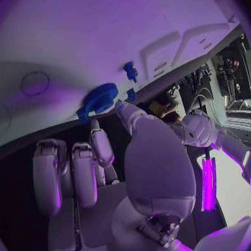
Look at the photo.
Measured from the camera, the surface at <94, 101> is 12 cm away.
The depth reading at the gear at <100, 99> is 12 cm.
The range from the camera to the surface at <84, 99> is 12 cm.
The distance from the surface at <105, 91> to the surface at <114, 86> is 2 cm.
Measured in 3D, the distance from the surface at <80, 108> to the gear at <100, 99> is 4 cm.
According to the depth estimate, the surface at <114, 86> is 13 cm from the camera.
